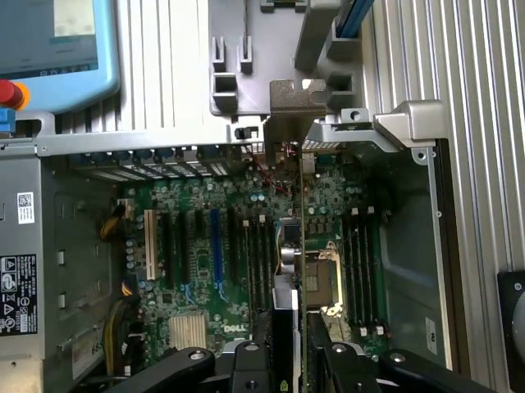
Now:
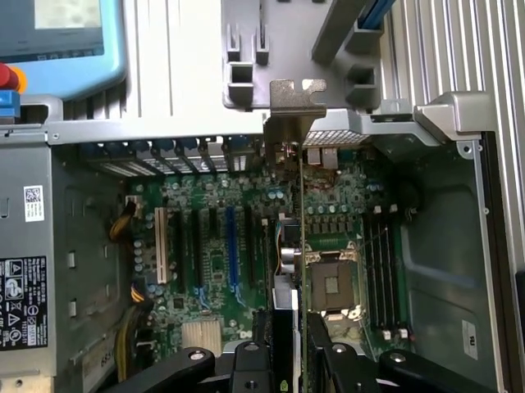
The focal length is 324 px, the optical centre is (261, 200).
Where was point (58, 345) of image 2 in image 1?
[47, 333]
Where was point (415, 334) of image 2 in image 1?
[391, 331]
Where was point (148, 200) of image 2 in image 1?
[139, 202]
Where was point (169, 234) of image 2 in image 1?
[158, 234]
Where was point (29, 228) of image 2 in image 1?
[21, 229]
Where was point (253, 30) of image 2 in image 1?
[238, 42]
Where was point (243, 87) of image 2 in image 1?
[225, 96]
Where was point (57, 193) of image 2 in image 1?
[46, 199]
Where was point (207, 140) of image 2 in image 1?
[183, 149]
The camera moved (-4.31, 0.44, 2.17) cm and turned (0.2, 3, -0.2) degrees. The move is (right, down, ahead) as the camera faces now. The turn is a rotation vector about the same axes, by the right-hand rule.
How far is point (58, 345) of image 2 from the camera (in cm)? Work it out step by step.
In image 1: (47, 333)
Lens distortion: small
Corrected for the turn = (47, 333) rotated by (-0.2, -3, 0.2) degrees = (21, 339)
Parallax in x = 21 - 58 = -37 px
Pixels from centre = 21 - 261 = -240 px
Depth = (focal length * move right - pixels from centre * move ahead) / parallax = (324 * (-4.31) - (-240) * 2.17) / (-37) = (-1396.44 - (-520.8)) / (-37) = -875.64 / (-37) = 23.7 cm
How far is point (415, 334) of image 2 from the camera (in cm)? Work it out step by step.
In image 1: (391, 331)
Lens distortion: small
Corrected for the turn = (391, 331) rotated by (-0.2, -3, 0.2) degrees = (371, 330)
Parallax in x = 371 - 415 = -44 px
Pixels from centre = 371 - 261 = 110 px
Depth = (focal length * move right - pixels from centre * move ahead) / parallax = (324 * (-4.31) - 110 * 2.17) / (-44) = (-1396.44 - 238.7) / (-44) = -1635.14 / (-44) = 37.2 cm
